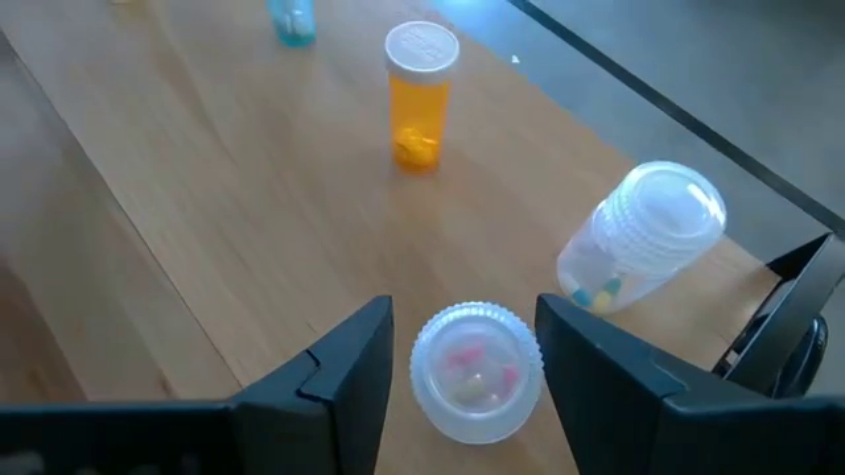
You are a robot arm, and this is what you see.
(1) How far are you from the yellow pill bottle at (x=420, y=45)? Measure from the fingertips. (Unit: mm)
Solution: Looks like 94 mm.
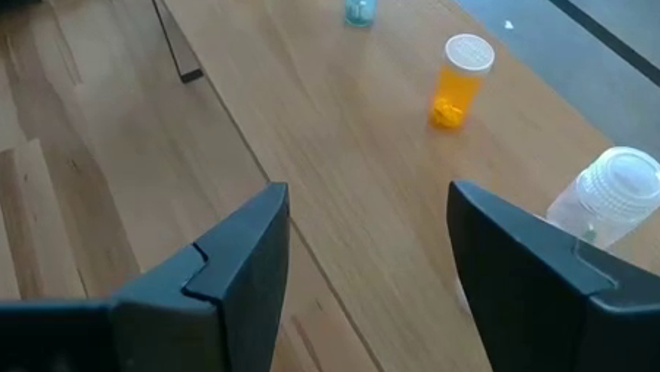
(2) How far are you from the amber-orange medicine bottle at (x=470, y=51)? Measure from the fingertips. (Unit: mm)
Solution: Looks like 169 mm.
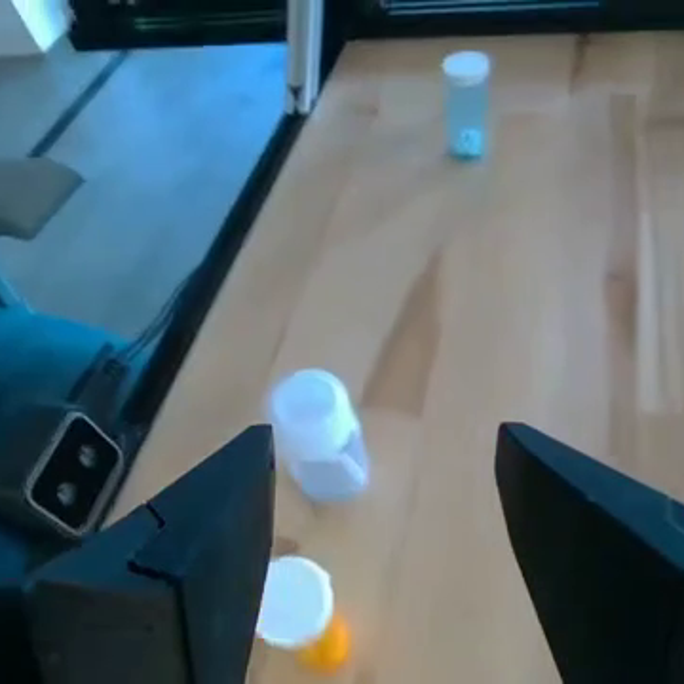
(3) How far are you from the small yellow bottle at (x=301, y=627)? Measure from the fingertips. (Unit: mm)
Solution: Looks like 105 mm.
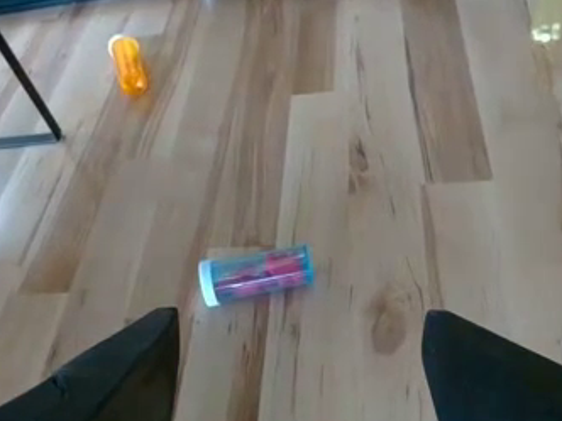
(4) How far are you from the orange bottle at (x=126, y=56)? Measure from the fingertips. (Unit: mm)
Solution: Looks like 430 mm.
